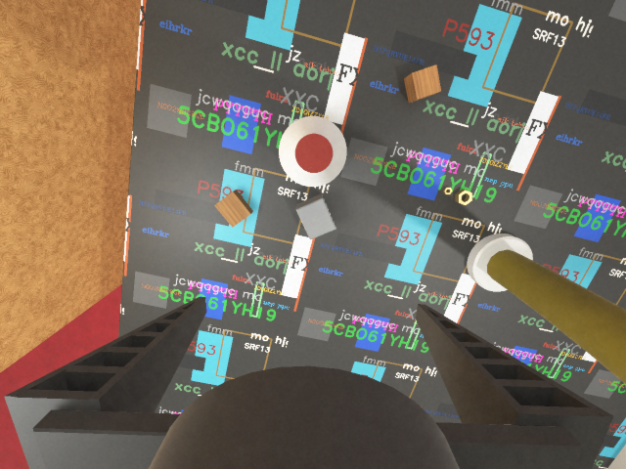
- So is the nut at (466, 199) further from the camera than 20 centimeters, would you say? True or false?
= true
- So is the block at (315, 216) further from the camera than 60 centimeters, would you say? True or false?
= false
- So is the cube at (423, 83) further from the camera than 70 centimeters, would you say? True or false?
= false
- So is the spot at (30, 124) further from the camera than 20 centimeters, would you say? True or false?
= true
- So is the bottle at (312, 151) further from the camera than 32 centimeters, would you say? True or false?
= false
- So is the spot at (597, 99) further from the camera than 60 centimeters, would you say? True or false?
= false
